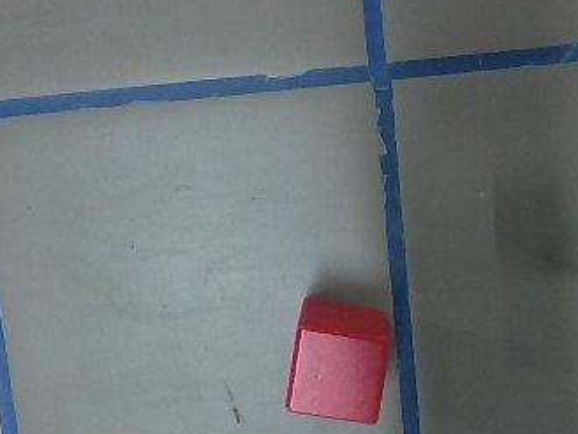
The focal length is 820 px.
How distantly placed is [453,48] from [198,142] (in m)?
0.151

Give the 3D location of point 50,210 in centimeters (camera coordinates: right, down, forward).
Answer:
(-13.7, -0.4, 47.4)

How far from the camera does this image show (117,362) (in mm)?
490

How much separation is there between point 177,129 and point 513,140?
18.8 cm

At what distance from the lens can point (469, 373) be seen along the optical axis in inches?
18.77

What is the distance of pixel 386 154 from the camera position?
0.454m

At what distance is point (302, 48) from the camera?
0.445m

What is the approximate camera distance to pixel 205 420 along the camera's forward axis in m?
0.494

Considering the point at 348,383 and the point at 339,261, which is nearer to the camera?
the point at 348,383

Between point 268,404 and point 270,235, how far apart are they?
102mm

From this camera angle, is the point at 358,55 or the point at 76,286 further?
the point at 76,286

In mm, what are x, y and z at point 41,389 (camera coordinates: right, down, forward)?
(-147, 102, 496)

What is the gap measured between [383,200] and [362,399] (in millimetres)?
109

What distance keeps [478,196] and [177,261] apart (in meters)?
0.176

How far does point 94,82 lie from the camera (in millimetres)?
457

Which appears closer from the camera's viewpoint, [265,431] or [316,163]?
[316,163]

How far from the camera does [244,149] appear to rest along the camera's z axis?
45.9 centimetres

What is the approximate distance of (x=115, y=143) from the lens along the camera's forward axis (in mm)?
463

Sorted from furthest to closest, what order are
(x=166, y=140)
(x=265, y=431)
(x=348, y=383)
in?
1. (x=265, y=431)
2. (x=166, y=140)
3. (x=348, y=383)

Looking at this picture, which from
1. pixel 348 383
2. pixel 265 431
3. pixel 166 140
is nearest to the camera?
pixel 348 383

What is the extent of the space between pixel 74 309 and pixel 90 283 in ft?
0.062

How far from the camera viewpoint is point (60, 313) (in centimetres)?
48.6

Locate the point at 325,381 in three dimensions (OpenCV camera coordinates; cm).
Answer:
(1.9, 8.6, 43.1)
